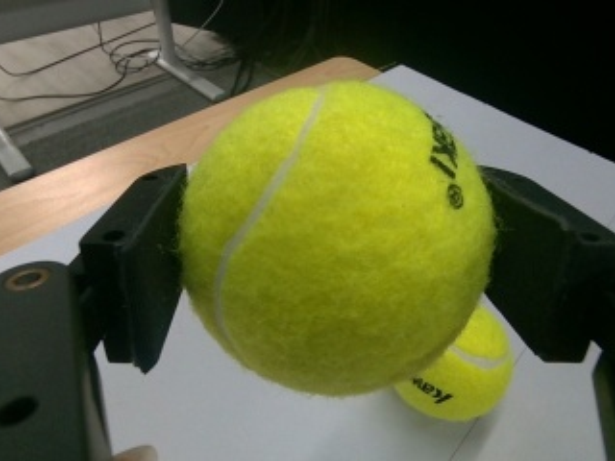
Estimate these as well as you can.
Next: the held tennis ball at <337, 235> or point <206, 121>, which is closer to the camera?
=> the held tennis ball at <337, 235>
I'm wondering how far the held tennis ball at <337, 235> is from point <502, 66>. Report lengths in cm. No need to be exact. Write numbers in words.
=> one hundred twenty-three centimetres
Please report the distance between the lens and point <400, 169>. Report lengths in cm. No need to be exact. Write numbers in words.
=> eight centimetres
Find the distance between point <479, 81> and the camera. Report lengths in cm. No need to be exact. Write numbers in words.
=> one hundred eighteen centimetres
